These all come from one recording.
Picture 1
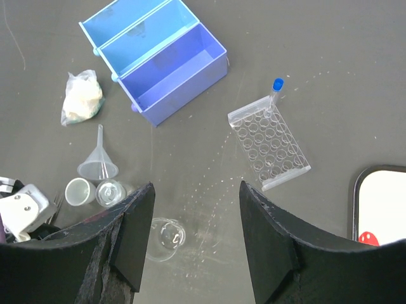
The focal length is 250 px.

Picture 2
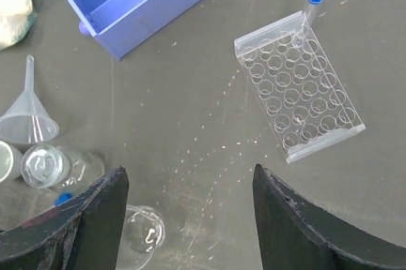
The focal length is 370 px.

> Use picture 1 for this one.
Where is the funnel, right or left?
left
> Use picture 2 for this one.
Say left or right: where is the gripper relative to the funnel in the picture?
right
